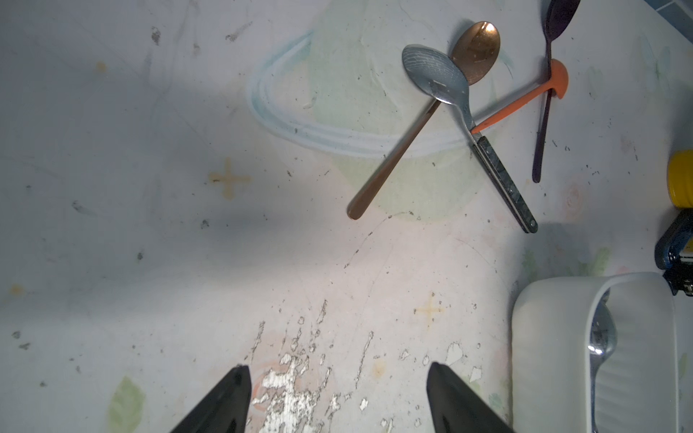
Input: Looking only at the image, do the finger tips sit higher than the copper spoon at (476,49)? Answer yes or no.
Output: no
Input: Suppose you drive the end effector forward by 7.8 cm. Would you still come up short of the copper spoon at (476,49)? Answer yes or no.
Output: yes
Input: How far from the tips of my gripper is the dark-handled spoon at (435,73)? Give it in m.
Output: ~0.215 m
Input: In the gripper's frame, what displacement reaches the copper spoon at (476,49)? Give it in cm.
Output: 11.9 cm to the right; 12.1 cm up; 19.3 cm forward
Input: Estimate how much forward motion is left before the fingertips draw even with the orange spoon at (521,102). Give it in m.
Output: ~0.200 m
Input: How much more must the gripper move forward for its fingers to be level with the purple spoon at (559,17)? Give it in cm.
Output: ~27.3 cm
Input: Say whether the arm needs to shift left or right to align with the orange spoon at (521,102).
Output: right
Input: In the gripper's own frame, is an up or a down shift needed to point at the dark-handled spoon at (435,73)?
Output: up
